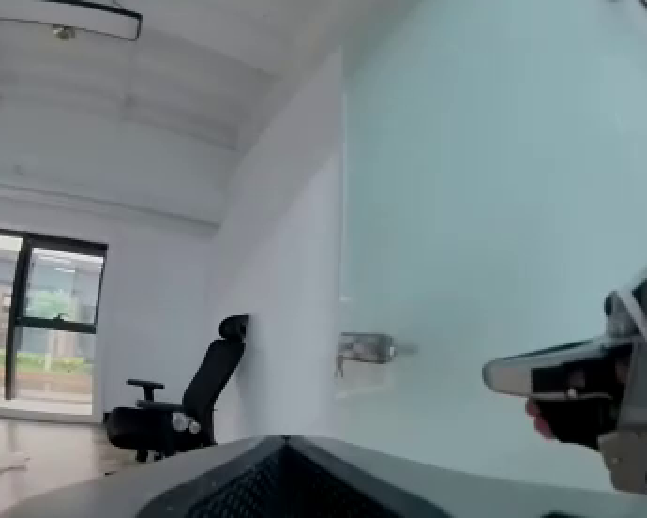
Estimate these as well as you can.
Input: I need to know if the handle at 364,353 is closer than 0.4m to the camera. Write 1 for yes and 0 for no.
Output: 0
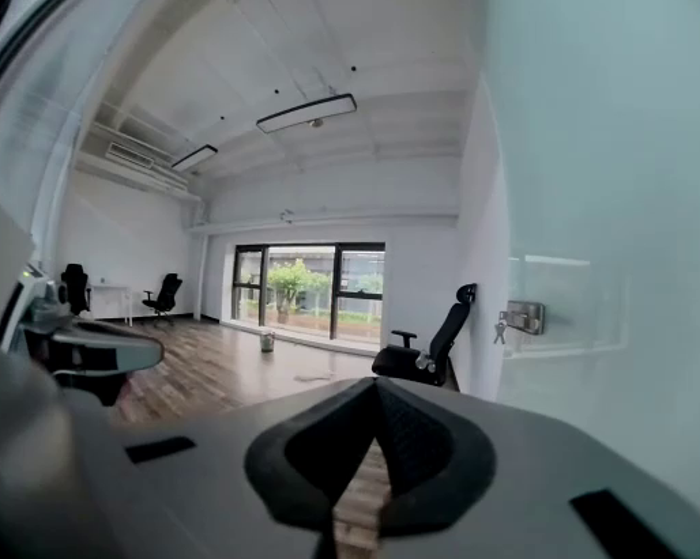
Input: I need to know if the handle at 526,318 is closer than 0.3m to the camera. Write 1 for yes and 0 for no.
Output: 0
